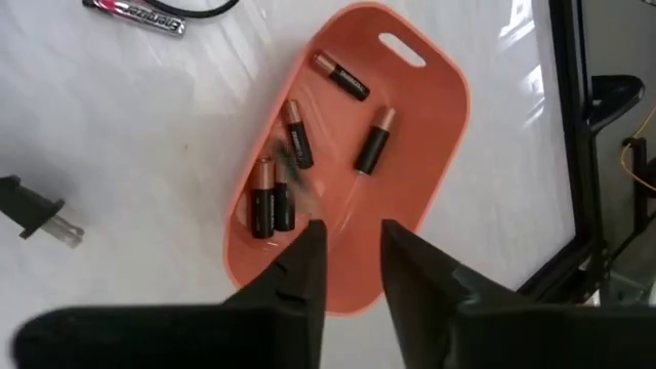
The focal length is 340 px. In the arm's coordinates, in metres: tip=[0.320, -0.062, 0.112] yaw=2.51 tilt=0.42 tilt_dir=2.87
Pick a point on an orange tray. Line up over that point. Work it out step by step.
Orange tray: at (344, 176)
Going straight down, the gripper lands at: (280, 180)
Gap right in the image ≈ 0.049 m
Gap up in the image ≈ -0.004 m
Image right, in the arm's axes = (cos(yaw), sin(yaw)) = (cos(2.51), sin(2.51)) = (-0.807, 0.590)
Image up, in the arm's axes = (-sin(yaw), cos(yaw)) = (-0.590, -0.807)
Move = gap right × image right + gap up × image up = 0.049 × (-0.807, 0.590) + (-0.004) × (-0.590, -0.807) = (-0.037, 0.032) m
New position = tip + move = (0.320, -0.062) + (-0.037, 0.032) = (0.283, -0.030) m
Distance to move = √((-0.037)² + 0.032²) = 0.049 m
Lined up before moving (within 0.02 m)? 0.049 ≥ 0.02, so no
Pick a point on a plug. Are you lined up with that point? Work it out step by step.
Plug: at (36, 209)
Going straight down, the gripper lands at: (280, 180)
Gap right in the image ≈ -0.118 m
Gap up in the image ≈ -0.003 m
Image right, in the arm's axes = (cos(yaw), sin(yaw)) = (cos(2.51), sin(2.51)) = (-0.807, 0.590)
Image up, in the arm's axes = (-sin(yaw), cos(yaw)) = (-0.590, -0.807)
Move = gap right × image right + gap up × image up = -0.118 × (-0.807, 0.590) + (-0.003) × (-0.590, -0.807) = (0.097, -0.067) m
New position = tip + move = (0.320, -0.062) + (0.097, -0.067) = (0.417, -0.129) m
Distance to move = √(0.097² + (-0.067)²) = 0.118 m
Lined up (within 0.02 m)? 0.118 ≥ 0.02, so no
